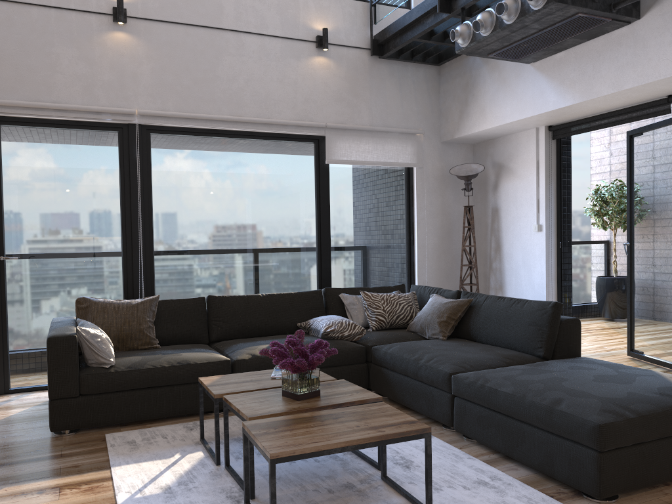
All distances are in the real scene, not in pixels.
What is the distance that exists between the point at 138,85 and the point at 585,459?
159 inches

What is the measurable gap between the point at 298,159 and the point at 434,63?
169cm

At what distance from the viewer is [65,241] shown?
14.7 ft

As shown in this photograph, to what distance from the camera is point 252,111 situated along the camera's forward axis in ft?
16.3

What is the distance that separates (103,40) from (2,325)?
2.28m

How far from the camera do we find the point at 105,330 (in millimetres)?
3862

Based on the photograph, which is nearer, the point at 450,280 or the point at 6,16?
the point at 6,16

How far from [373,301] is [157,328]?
5.37 feet

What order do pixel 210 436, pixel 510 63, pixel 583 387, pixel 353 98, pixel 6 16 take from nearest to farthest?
pixel 583 387 < pixel 210 436 < pixel 6 16 < pixel 510 63 < pixel 353 98

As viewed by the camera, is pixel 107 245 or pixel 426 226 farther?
pixel 426 226

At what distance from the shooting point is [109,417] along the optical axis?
3.41 metres

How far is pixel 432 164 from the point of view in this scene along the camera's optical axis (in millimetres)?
5740

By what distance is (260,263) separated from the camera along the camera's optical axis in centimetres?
513

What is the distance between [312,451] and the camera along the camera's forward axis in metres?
2.07

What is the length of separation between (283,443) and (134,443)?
143 cm

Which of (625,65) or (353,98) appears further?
(353,98)

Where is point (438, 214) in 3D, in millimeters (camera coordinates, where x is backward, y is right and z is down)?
(-5780, 1014, -464)

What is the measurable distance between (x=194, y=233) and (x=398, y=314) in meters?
1.82

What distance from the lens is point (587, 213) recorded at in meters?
7.87

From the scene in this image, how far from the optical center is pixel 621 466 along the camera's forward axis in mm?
2350

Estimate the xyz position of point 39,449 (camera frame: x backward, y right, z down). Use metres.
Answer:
(-3.11, -1.59, 1.01)

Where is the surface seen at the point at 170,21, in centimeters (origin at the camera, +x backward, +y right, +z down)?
(-469, -133, -193)

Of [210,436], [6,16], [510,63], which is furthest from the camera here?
[510,63]
